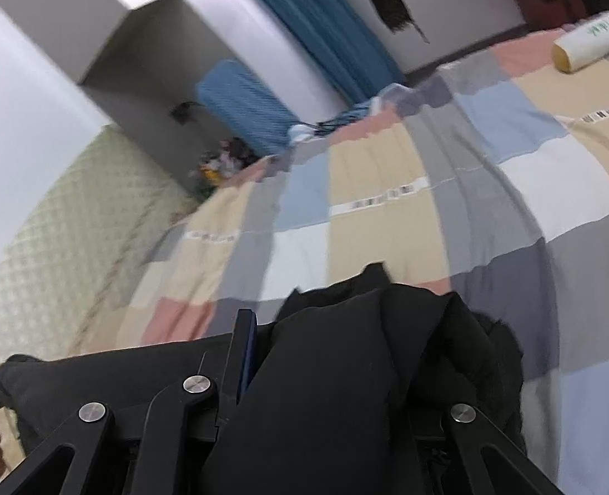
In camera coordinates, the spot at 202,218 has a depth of 100.0 centimeters.
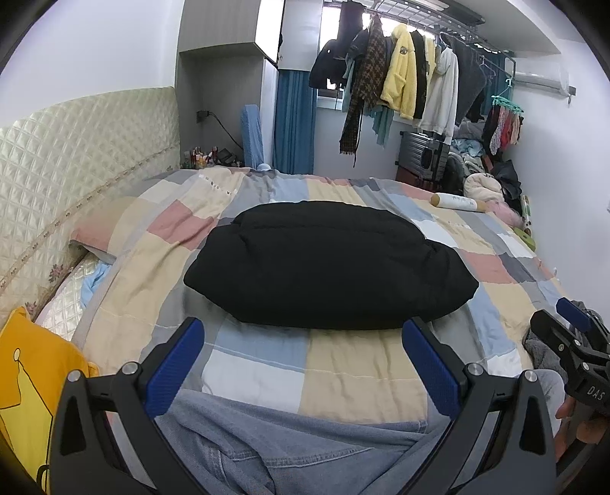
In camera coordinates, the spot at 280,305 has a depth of 36.4 centimeters.
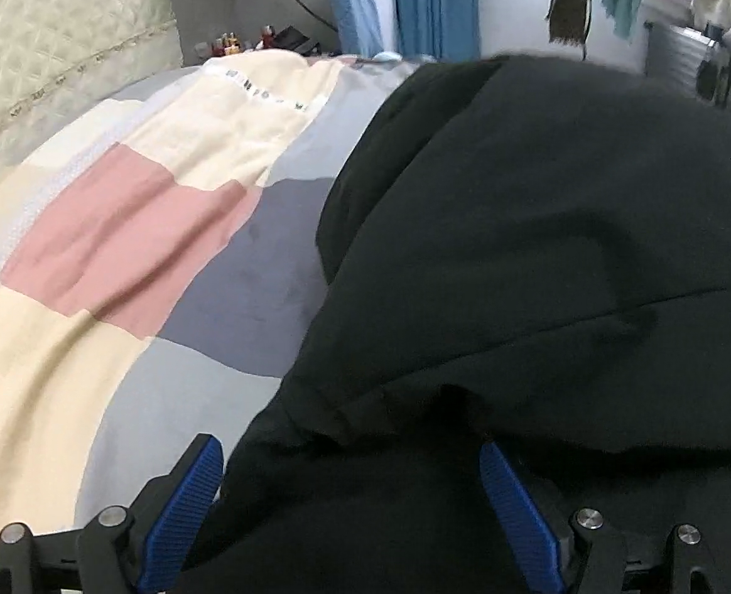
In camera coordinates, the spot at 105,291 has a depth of 23.0 centimeters.
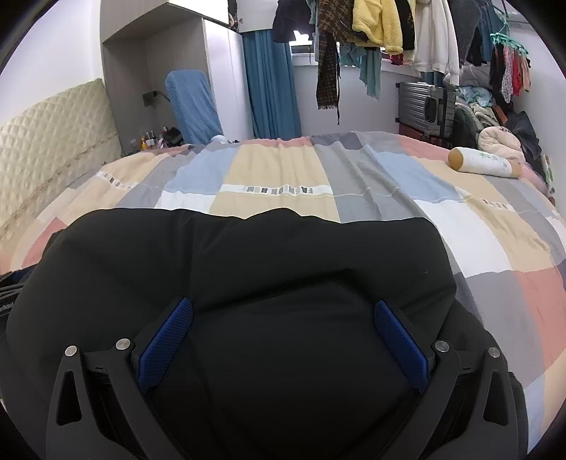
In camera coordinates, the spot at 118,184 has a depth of 51.4 centimeters.
